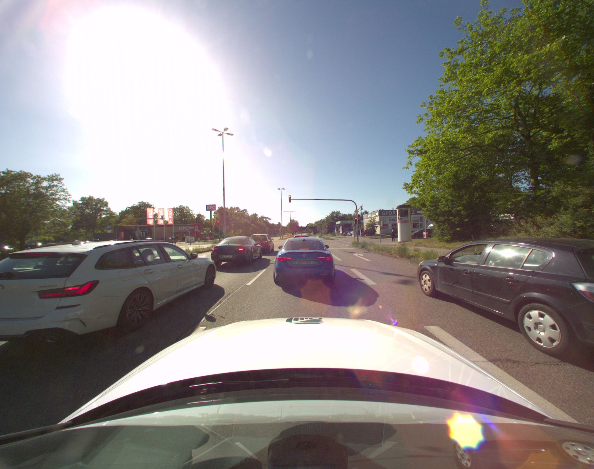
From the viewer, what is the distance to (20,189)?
2086 centimetres

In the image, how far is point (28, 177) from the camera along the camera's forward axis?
69.8 feet

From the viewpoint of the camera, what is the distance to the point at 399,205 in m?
24.0

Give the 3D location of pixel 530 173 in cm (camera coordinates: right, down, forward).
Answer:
(1368, -349, 1326)

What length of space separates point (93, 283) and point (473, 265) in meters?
6.04

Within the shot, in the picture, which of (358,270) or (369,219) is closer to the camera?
(358,270)

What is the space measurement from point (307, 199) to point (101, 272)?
23894 millimetres

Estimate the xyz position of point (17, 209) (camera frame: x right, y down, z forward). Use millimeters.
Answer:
(-27355, -2217, 21414)

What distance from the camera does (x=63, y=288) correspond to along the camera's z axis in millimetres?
2781

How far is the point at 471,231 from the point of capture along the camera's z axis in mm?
16762

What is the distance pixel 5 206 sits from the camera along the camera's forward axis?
63.7 ft

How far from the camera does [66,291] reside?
2.90 m

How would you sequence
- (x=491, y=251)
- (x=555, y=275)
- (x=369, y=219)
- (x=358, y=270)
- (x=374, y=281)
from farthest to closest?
(x=369, y=219)
(x=358, y=270)
(x=374, y=281)
(x=491, y=251)
(x=555, y=275)

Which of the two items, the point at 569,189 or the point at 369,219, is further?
the point at 369,219

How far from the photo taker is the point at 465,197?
1402 centimetres

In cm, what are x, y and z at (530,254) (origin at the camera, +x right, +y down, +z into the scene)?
(329, 30, 318)

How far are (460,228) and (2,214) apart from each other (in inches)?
1539

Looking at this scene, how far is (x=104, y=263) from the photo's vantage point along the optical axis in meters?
3.36

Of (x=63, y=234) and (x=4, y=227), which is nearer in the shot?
(x=4, y=227)

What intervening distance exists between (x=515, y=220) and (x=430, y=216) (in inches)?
232

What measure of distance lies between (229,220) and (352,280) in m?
71.6

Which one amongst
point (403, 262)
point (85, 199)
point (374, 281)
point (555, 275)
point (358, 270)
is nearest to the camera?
point (555, 275)

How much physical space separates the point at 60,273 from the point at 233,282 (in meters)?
4.48
